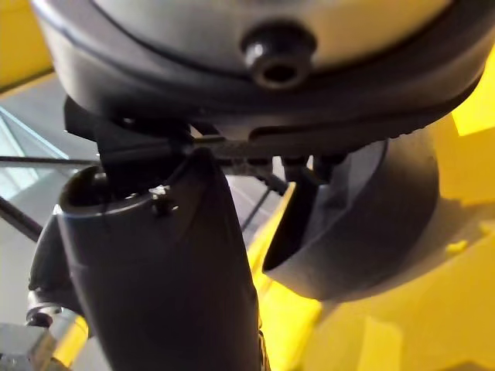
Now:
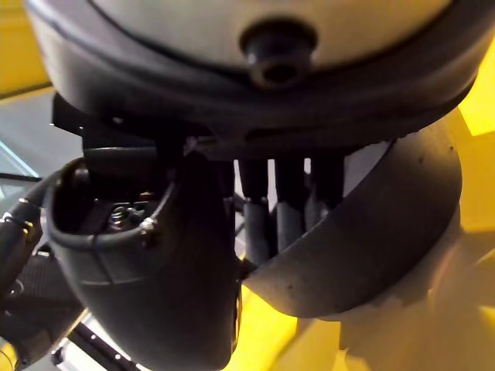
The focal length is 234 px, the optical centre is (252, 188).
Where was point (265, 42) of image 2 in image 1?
on the gripper
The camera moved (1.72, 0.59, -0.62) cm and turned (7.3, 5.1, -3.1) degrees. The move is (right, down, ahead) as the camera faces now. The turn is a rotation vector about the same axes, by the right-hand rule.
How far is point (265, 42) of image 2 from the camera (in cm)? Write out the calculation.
Match in image 1: it moves with the camera, so can't triangulate
Depth ≈ 4.2 cm
